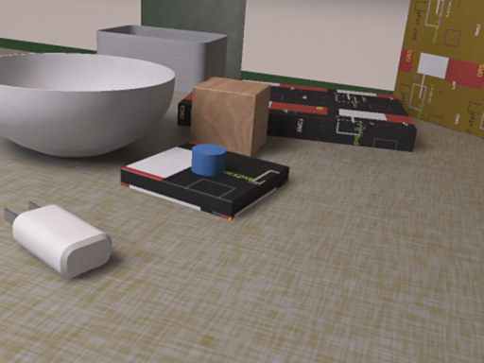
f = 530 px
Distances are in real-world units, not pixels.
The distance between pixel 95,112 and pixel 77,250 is 12 cm.
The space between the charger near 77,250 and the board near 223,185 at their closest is 6 cm.
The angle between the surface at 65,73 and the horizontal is 78°.
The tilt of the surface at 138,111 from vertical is 12°.
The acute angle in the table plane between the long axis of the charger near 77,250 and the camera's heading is 51°.
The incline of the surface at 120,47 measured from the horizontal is 90°.
